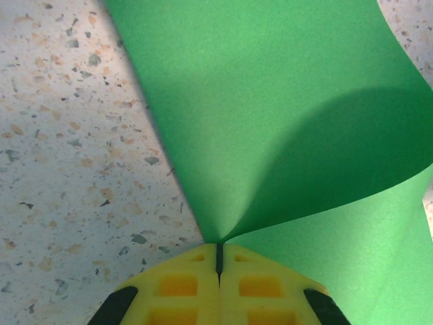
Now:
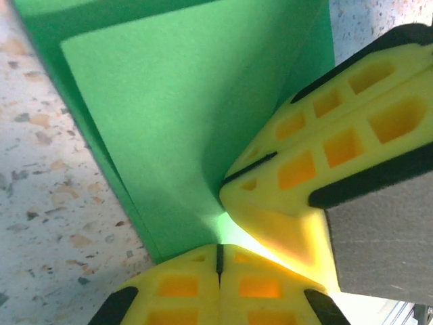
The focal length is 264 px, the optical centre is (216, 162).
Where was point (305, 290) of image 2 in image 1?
on the gripper
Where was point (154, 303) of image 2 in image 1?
on the gripper
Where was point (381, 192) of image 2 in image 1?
out of view
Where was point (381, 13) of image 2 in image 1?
out of view
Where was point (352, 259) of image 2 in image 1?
out of view
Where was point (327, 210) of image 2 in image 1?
out of view
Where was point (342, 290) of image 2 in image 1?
out of view
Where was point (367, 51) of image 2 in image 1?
moved
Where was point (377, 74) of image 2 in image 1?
out of view
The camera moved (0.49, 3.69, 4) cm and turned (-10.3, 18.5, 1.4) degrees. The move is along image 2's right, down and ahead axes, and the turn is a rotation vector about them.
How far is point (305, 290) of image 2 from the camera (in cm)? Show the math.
In image 1: it moves with the camera, so can't triangulate
Depth by eye ≈ 6.1 cm
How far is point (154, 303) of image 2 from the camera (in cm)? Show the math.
In image 1: it moves with the camera, so can't triangulate
Depth by eye ≈ 5.7 cm
